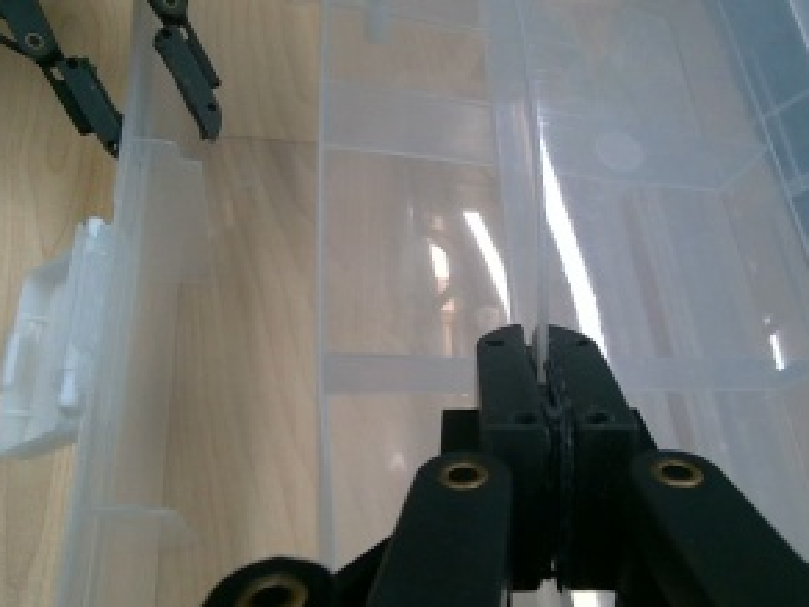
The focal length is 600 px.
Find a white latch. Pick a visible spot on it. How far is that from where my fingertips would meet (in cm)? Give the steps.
Where the fingertips would meet: at (528, 368), depth ≈ 11.2 cm
White latch: at (76, 284), depth ≈ 18.4 cm
Forward = object depth - fingertip depth = 18.4 - 11.2 = 7.2 cm
Right of the fingertips ≈ -13.3 cm
Down from the fingertips ≈ -2.2 cm
Total distance = √(forward² + right² + down²) = √(7.2² + (-13.3)² + (-2.2)²) = 15.3 cm
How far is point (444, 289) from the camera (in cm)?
32.4
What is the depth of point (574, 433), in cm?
8.0
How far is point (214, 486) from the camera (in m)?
0.257
